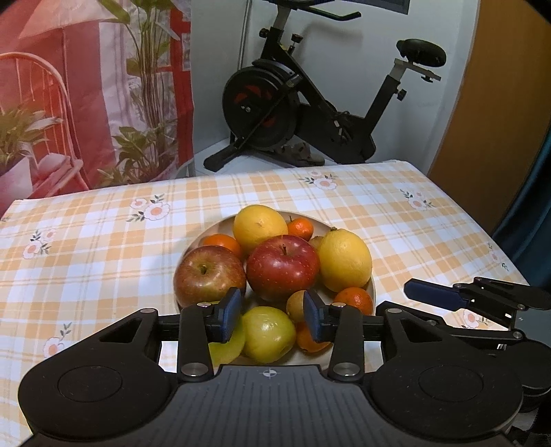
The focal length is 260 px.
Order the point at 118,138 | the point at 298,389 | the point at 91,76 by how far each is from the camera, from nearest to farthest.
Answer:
the point at 298,389
the point at 91,76
the point at 118,138

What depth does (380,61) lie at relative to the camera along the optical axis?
3.273ft

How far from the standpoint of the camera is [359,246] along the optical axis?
0.24 metres

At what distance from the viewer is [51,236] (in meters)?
0.28

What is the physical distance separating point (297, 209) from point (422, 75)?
3.805 feet

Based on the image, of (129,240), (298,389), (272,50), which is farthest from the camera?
(272,50)

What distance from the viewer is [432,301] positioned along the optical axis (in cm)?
17.6

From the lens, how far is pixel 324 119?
1.09 meters

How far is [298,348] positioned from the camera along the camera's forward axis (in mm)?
215

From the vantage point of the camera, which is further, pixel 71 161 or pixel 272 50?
pixel 272 50

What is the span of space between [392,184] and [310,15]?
1.22 m

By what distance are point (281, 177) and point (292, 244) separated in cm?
22.6

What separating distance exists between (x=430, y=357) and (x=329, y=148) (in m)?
1.23

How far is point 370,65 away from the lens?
104.0 centimetres

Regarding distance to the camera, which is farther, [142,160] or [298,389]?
[142,160]

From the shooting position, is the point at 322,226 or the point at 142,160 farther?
the point at 142,160

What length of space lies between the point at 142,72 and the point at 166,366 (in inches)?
30.11

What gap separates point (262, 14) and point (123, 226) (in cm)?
153.4

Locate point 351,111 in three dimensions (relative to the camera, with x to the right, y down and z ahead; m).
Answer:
(0.444, -0.658, 1.241)

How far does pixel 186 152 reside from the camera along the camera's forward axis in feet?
3.19

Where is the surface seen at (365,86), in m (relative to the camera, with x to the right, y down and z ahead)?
(0.500, -0.767, 1.120)

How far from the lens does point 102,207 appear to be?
336 mm

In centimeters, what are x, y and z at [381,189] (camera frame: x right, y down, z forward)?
(19.8, -7.7, 42.5)
